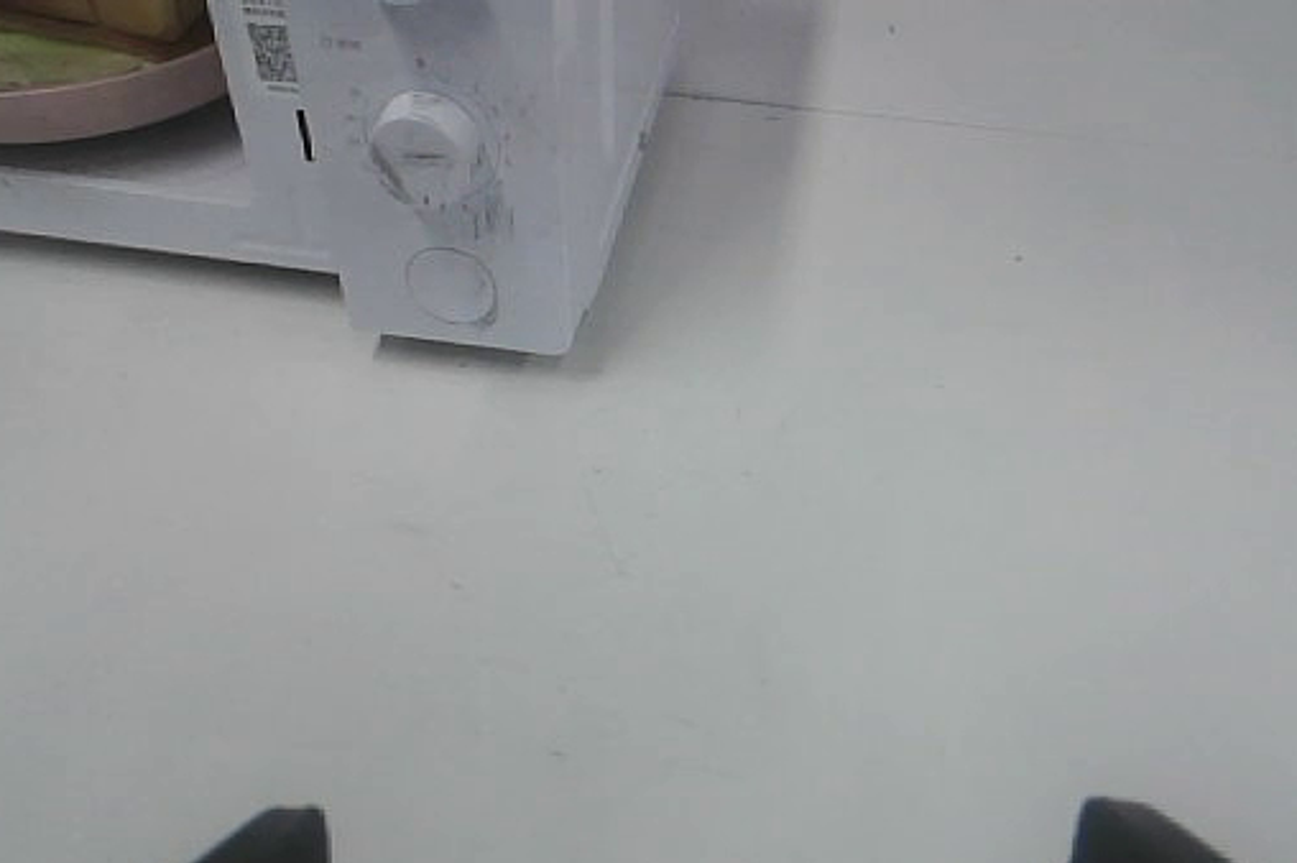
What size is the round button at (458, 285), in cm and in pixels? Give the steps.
True span ≈ 3.4 cm
Edges: (409, 285), (494, 285)
Apparent span = 494 − 409 = 85 px
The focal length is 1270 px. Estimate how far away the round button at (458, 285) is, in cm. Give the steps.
Depth = focal length × true span / apparent span = 1270 × 3.4 / 85 = 50.8 cm
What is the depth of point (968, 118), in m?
0.68
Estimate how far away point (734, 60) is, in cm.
71.7
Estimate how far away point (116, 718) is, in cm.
41.8
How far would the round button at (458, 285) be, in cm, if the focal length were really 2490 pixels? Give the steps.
Depth = focal length × true span / apparent span = 2490 × 3.4 / 85 = 99.6 cm
